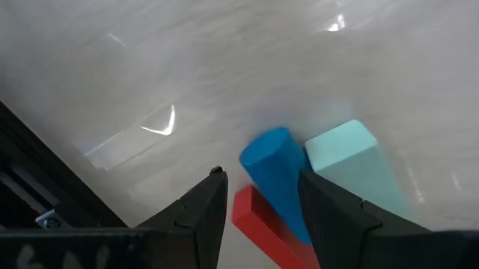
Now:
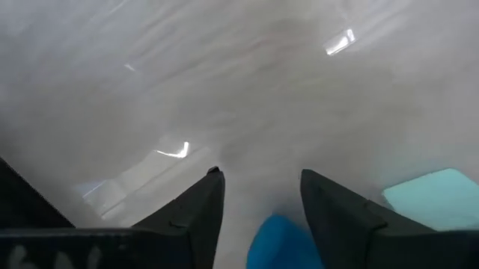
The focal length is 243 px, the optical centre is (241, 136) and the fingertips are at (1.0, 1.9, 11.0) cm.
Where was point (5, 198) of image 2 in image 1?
[11, 141]
